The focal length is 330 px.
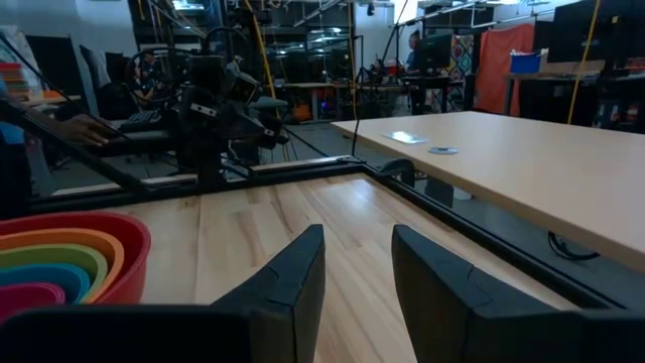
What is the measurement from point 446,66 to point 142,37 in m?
4.529

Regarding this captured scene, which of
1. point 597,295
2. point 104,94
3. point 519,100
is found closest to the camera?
point 597,295

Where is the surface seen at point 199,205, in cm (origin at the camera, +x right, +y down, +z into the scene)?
(-25.5, 4.4, 66.2)

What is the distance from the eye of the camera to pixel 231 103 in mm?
557

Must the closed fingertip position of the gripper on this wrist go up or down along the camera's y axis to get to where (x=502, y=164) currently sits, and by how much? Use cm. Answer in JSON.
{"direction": "up", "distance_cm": 6.0}

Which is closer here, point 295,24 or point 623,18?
point 623,18

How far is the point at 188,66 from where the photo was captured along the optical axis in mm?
573

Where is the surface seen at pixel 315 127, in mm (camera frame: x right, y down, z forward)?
(-141, -893, 5239)

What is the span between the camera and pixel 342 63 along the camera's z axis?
18.564ft

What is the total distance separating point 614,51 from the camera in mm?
2115

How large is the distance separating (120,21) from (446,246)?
5936mm

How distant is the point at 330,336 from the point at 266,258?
0.561ft

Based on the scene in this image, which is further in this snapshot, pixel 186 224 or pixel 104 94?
pixel 104 94

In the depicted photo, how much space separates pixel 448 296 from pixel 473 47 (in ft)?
15.277

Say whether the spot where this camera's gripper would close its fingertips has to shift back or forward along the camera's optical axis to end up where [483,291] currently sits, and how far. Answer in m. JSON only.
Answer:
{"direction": "back", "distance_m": 0.045}

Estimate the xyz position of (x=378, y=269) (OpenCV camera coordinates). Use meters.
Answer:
(0.070, 0.112, 0.426)

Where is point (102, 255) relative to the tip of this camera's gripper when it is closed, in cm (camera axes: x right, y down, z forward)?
(-22.1, 5.0, 19.8)

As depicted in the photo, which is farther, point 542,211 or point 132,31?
point 132,31

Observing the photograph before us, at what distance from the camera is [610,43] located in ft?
6.977

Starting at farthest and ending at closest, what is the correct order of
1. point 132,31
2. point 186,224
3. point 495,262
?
point 132,31 → point 186,224 → point 495,262

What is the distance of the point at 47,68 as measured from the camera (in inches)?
136.61

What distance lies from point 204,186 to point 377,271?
1.521 feet

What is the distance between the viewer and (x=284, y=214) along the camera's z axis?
0.603 m

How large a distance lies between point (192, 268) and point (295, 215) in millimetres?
207

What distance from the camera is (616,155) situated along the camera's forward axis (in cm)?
75.1

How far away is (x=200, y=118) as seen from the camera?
0.538 m

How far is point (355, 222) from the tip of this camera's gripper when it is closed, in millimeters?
455
